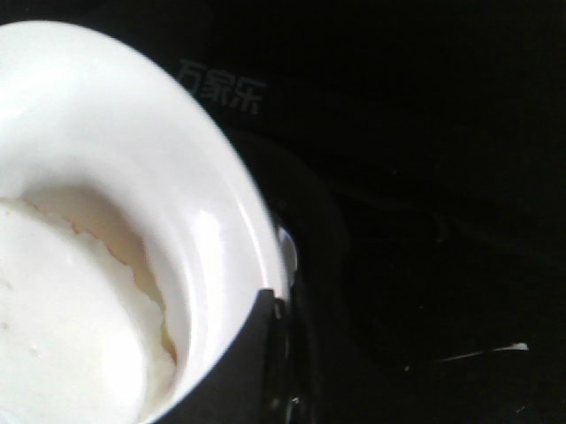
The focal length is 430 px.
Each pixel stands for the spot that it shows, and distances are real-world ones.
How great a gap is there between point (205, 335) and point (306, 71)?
11.8 cm

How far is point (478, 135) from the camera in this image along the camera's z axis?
0.172 metres

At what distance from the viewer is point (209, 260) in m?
0.130

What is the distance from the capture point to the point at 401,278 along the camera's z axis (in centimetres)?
17.6

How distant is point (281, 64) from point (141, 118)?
0.083 metres

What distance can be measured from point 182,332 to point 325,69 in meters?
0.121

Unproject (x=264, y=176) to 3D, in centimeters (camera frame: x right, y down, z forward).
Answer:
(-0.7, -1.1, 18.8)

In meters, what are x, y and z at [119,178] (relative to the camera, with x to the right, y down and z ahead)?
(-0.051, -0.007, 0.139)

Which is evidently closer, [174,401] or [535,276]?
[174,401]

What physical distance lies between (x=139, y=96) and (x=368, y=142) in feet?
0.313

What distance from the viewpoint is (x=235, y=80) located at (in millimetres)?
198

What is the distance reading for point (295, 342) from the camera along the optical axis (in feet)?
0.284

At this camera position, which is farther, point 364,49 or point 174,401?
point 364,49

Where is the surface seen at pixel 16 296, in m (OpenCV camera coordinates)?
(-0.087, 0.031, 0.144)

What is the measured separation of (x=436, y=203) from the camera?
175 mm

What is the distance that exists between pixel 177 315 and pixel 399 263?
0.091 metres

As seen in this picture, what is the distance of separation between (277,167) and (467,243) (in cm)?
8.2

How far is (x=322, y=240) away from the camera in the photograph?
18.2 centimetres

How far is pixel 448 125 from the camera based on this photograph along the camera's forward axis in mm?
175

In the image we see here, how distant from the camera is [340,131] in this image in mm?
185

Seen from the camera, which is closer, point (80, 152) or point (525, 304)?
point (80, 152)
